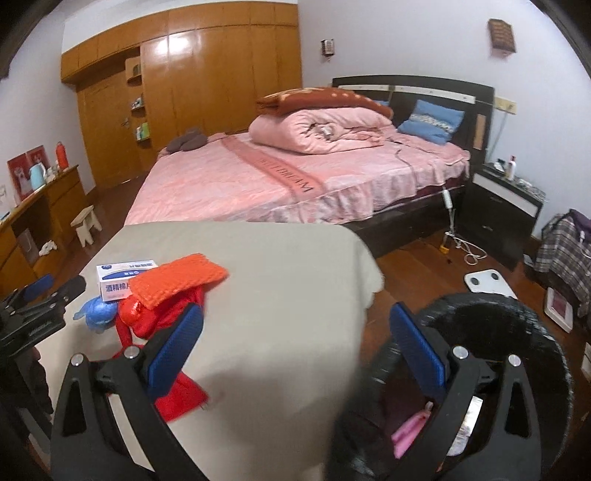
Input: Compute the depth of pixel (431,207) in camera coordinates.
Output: ~108.8 centimeters
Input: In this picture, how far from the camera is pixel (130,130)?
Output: ~243.4 centimeters
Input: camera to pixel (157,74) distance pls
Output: ~191.0 centimeters
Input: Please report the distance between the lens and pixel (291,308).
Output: ~27.3 centimeters
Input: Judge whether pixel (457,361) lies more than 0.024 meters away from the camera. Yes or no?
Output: yes
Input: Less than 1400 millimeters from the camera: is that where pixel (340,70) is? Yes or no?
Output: no
